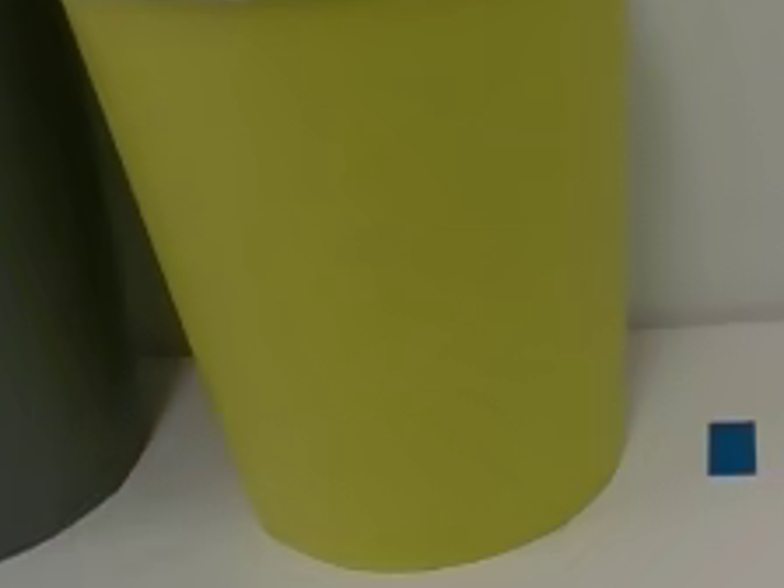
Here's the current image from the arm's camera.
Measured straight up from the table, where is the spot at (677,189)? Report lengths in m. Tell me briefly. Its height is 0.067 metres.
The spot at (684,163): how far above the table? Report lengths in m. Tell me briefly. It's 0.080 metres up.
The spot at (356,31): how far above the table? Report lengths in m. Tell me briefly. It's 0.211 metres up.
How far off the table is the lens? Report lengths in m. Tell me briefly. It's 0.319 metres up.
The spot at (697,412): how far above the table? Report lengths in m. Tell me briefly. Its height is 0.000 metres.
